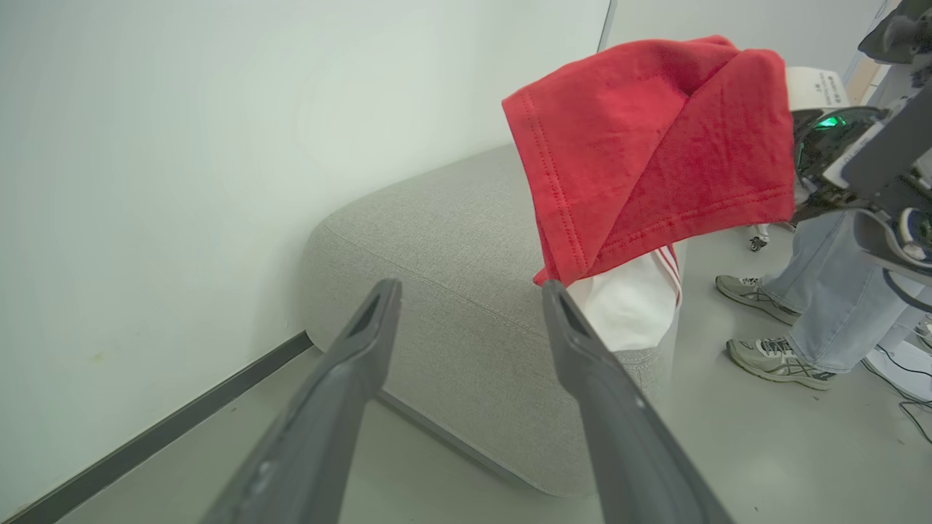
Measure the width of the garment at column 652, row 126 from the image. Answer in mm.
147
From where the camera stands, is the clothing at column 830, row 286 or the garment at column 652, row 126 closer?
garment
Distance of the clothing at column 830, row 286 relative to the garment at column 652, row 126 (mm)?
915
